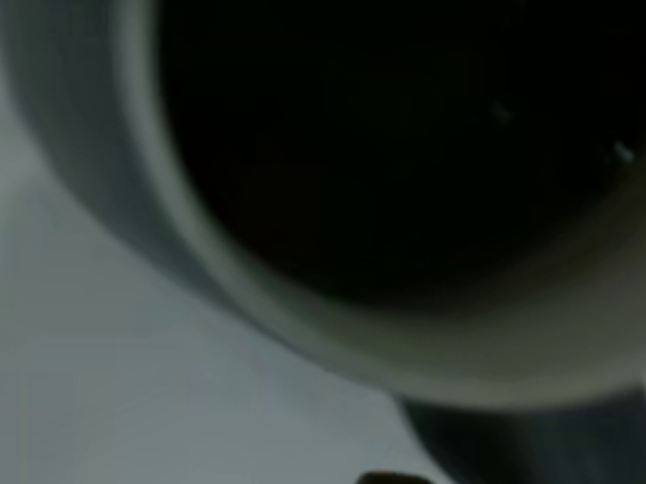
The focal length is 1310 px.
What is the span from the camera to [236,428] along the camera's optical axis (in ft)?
0.747

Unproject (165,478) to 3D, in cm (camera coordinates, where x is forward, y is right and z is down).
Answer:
(22.5, -2.7, 4.1)

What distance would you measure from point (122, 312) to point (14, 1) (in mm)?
54

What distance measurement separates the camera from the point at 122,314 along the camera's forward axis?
21.5 centimetres

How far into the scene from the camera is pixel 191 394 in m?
0.223

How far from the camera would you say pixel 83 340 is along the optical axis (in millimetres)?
214

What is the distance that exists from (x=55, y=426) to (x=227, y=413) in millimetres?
30

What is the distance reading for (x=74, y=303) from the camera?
0.212 meters

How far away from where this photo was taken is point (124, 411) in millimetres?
220

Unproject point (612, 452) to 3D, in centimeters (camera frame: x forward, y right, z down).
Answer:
(25.1, 5.2, 3.9)

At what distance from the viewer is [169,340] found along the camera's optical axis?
21.9 centimetres

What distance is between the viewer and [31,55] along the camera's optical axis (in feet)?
0.655

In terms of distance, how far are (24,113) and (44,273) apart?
26 millimetres

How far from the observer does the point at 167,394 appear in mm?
222

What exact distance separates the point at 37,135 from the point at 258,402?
6.1 cm

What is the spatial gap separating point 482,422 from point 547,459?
1.5 centimetres

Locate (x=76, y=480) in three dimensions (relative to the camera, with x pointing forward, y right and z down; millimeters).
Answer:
(220, -41, 40)
